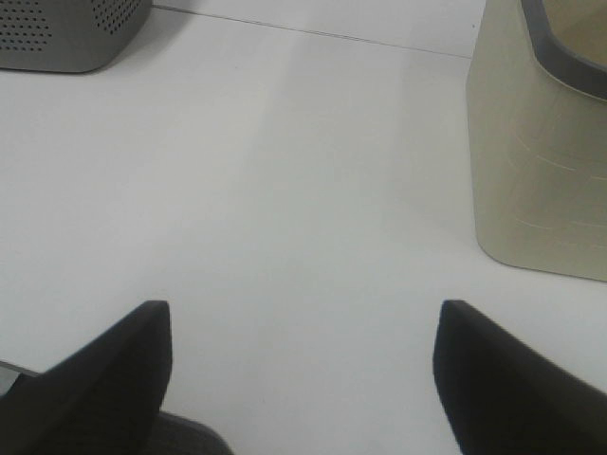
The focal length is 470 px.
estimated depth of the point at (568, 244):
0.314m
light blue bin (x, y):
not in frame
